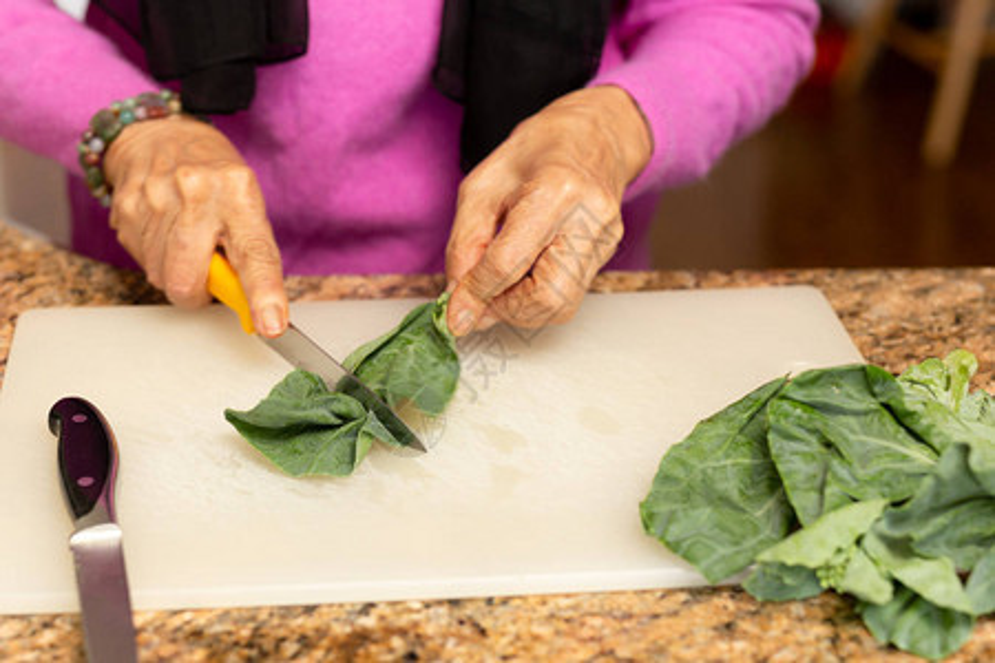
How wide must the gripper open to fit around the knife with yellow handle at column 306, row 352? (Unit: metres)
approximately 0.017 metres
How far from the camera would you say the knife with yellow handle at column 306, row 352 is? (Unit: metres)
approximately 1.057 metres
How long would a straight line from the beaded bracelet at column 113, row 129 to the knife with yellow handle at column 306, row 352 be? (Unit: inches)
approximately 8.4 inches
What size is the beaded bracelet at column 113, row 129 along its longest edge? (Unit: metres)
approximately 0.072 metres
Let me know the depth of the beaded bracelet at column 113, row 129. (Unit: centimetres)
approximately 115.4 centimetres
